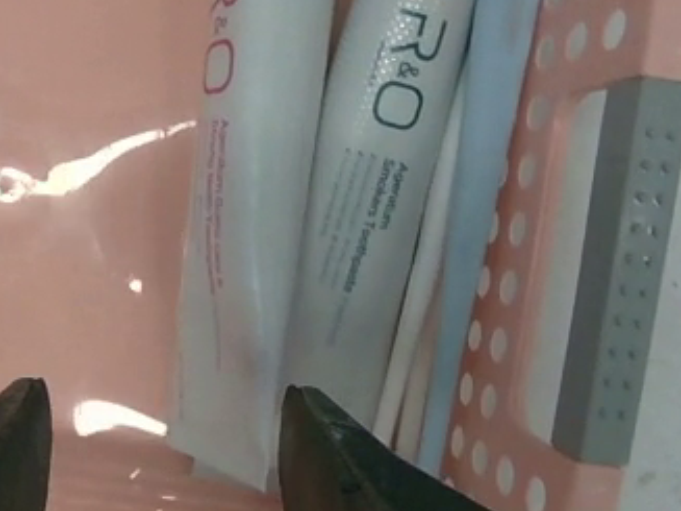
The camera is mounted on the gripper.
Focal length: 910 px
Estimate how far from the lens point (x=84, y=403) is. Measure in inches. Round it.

10 in

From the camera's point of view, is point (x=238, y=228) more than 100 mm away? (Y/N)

Y

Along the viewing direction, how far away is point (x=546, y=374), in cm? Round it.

21 cm

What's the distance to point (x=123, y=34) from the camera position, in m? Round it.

0.25 m

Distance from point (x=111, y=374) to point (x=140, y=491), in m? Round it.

0.04 m

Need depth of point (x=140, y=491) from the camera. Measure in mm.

260 mm

